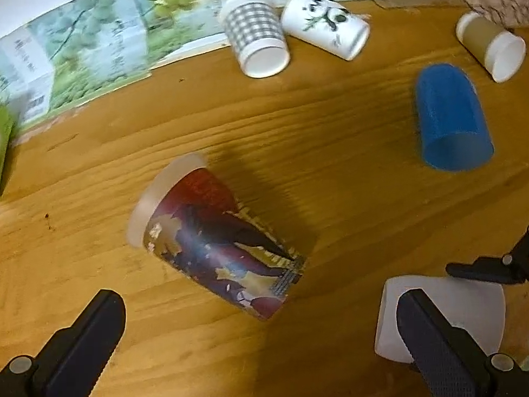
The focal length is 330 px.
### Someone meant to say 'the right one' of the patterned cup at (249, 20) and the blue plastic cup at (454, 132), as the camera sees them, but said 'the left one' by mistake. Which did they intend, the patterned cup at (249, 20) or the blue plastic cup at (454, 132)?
the blue plastic cup

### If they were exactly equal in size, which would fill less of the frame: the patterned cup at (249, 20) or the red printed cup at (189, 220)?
the patterned cup

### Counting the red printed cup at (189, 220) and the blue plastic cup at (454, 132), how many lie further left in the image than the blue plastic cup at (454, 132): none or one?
one

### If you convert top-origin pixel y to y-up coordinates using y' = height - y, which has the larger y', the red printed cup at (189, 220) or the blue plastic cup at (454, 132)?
the blue plastic cup

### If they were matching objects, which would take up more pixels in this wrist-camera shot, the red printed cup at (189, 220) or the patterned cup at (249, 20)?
the red printed cup

